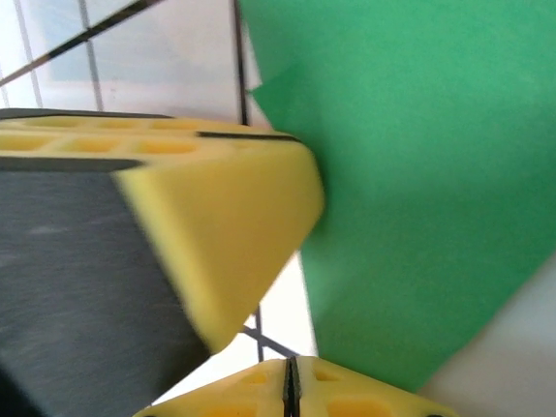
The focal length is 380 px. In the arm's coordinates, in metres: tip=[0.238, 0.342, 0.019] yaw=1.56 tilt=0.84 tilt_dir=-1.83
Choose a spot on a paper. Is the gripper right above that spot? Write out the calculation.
Paper: at (439, 174)
Spot straight below the gripper: (318, 361)
Gap right in the picture ~ 0.029 m
Gap up in the picture ~ 0.050 m
Picture right, in the arm's axes = (cos(yaw), sin(yaw)) = (cos(1.56), sin(1.56)) = (0.011, 1.000)
Picture up, in the arm's axes = (-sin(yaw), cos(yaw)) = (-1.000, 0.011)
Move = gap right * picture right + gap up * picture up = 0.029 * (0.011, 1.000) + 0.050 * (-1.000, 0.011) = (-0.050, 0.030) m
New position = tip + move = (0.238, 0.342) + (-0.050, 0.030) = (0.188, 0.372) m
Distance to move = sqrt((-0.050)**2 + 0.030**2) = 0.058 m
Lined up (within 0.02 m)? 0.058 >= 0.02, so no
